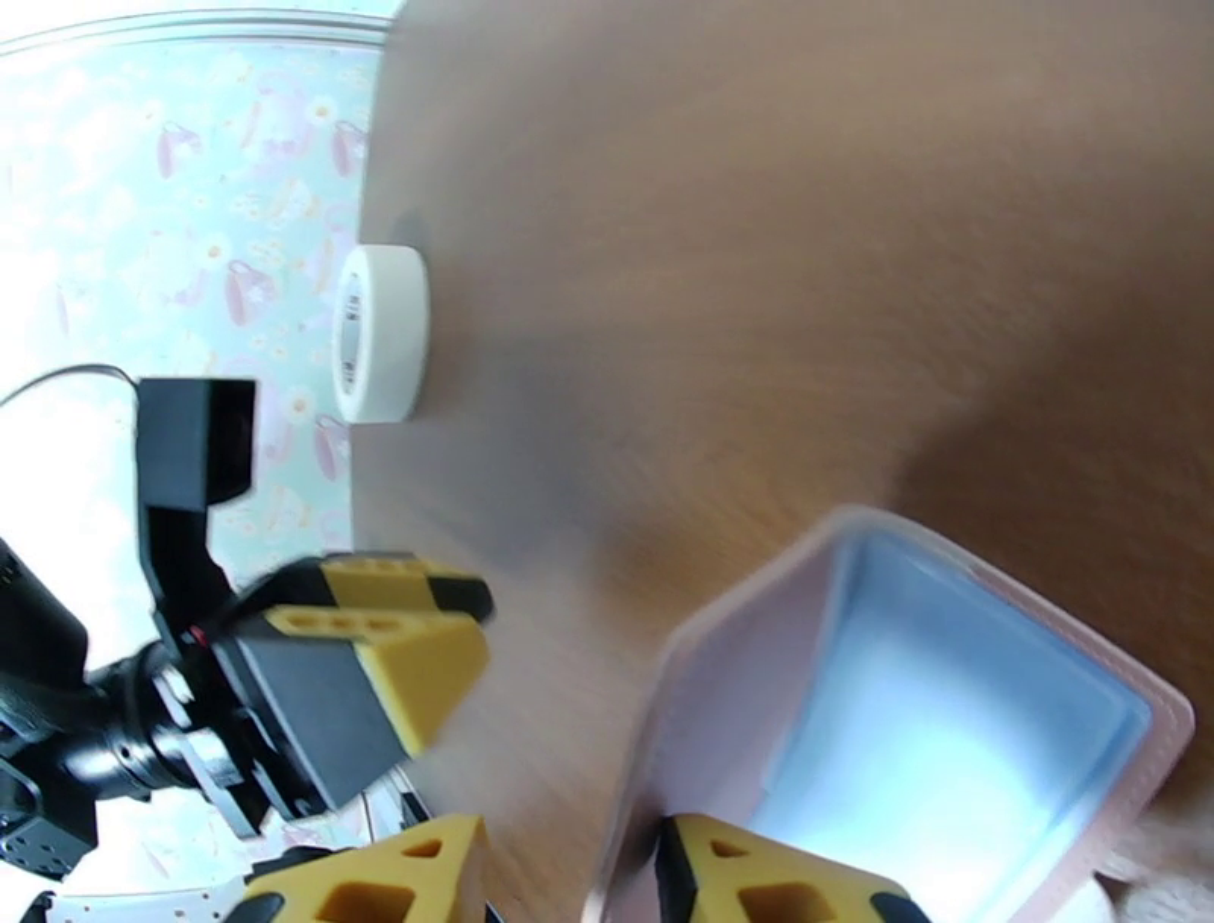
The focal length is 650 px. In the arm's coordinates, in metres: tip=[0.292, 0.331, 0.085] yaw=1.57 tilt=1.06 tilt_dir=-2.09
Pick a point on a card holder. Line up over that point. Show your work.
Card holder: at (912, 712)
Where the gripper would land: (874, 716)
Offset right in the picture ≈ 0.010 m
Offset up in the picture ≈ 0.003 m
Picture right, in the arm's axes = (cos(yaw), sin(yaw)) = (cos(1.57), sin(1.57)) = (0.001, 1.000)
Picture up, in the arm's axes = (-sin(yaw), cos(yaw)) = (-1.000, 0.001)
Move = offset right × picture right + offset up × picture up = 0.010 × (0.001, 1.000) + 0.003 × (-1.000, 0.001) = (-0.003, 0.010) m
New position = tip + move = (0.292, 0.331) + (-0.003, 0.010) = (0.289, 0.341) m
Length of the move = √((-0.003)² + 0.010²) = 0.010 m
Lined up already (within 0.02 m)? 0.010 < 0.02, so yes
